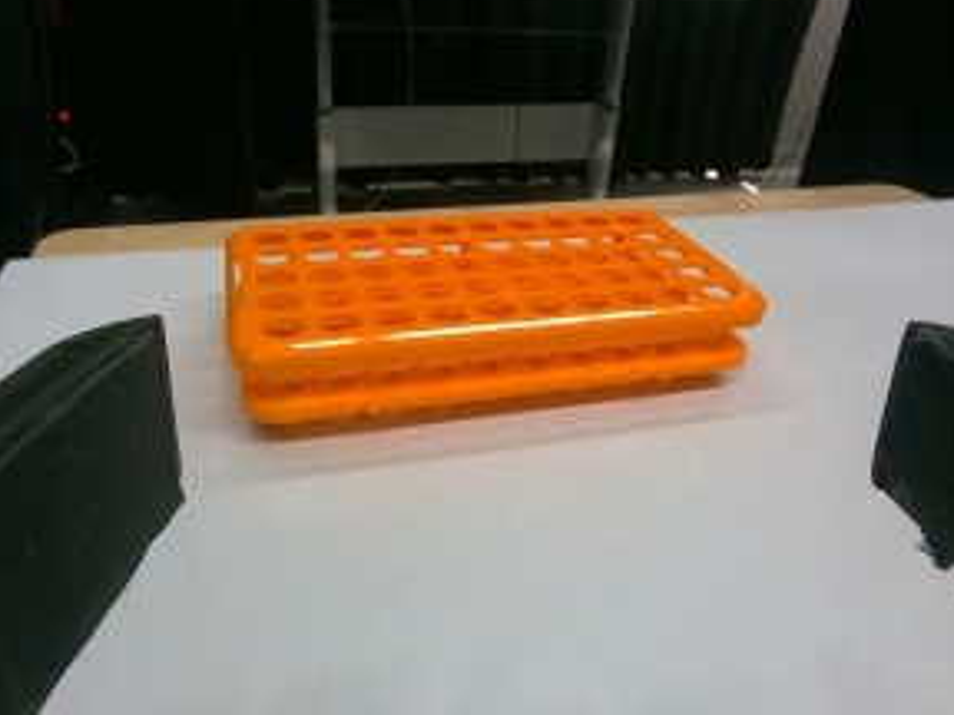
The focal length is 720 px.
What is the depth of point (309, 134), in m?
2.220
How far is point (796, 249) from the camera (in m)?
0.518
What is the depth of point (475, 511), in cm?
27.1
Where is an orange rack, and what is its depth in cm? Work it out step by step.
Position in the image: (485, 309)
Opposite edges: (225, 332), (743, 278)
Apparent size = sqrt((743 - 225)**2 + (332 - 278)**2) = 521 px
Actual size ~ 24.5 cm
Distance = focal length * actual size / apparent size = 720 * 24.5 / 521 = 33.9 cm
